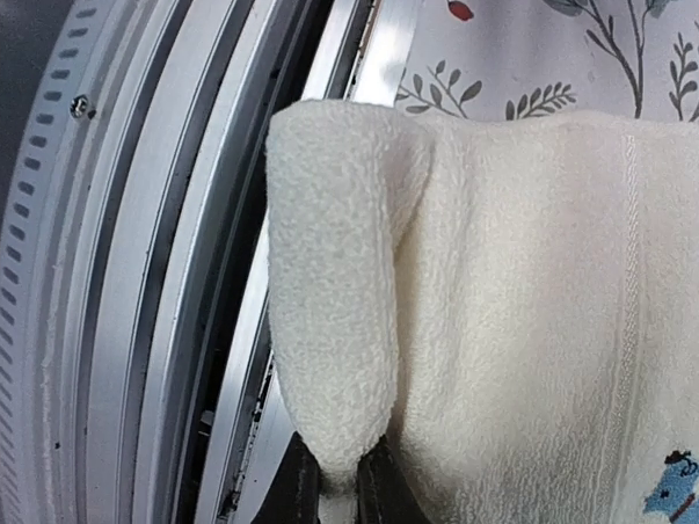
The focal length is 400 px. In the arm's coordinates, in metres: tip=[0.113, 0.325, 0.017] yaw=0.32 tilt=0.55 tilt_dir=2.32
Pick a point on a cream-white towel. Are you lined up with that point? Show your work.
Cream-white towel: pixel (488, 285)
Where the gripper would land: (339, 445)
Error right in the picture ~ 0.037 m
Error up in the picture ~ 0.041 m
Picture right, in the arm's axes = (cos(yaw), sin(yaw)) = (cos(0.32), sin(0.32)) = (0.949, 0.315)
Picture up, in the arm's axes = (-sin(yaw), cos(yaw)) = (-0.315, 0.949)
Move = error right * picture right + error up * picture up = 0.037 * (0.949, 0.315) + 0.041 * (-0.315, 0.949) = (0.022, 0.051) m
Goal = tip + move = (0.113, 0.325) + (0.022, 0.051) = (0.135, 0.376) m
Distance to move = sqrt(0.022**2 + 0.051**2) = 0.056 m
Lined up (within 0.02 m)? 0.056 >= 0.02, so no
